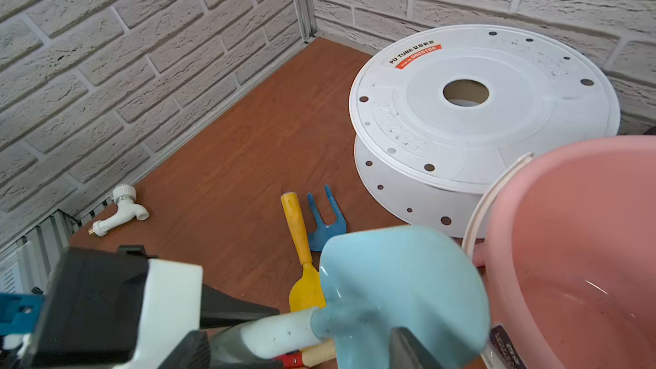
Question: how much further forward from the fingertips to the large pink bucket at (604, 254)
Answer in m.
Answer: about 0.139 m

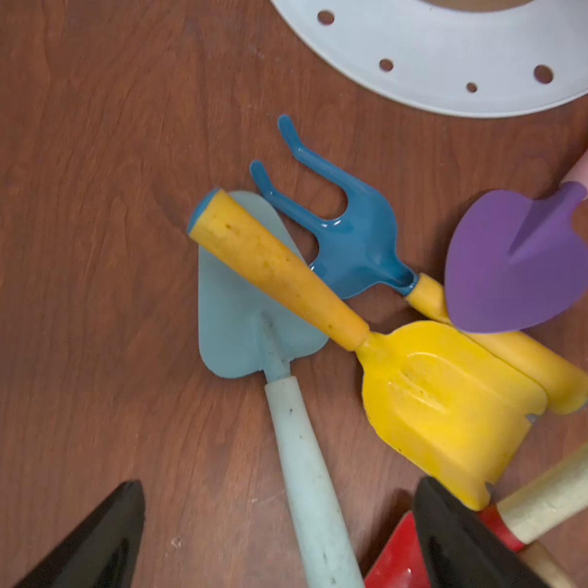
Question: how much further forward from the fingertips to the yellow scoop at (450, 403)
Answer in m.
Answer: about 0.076 m

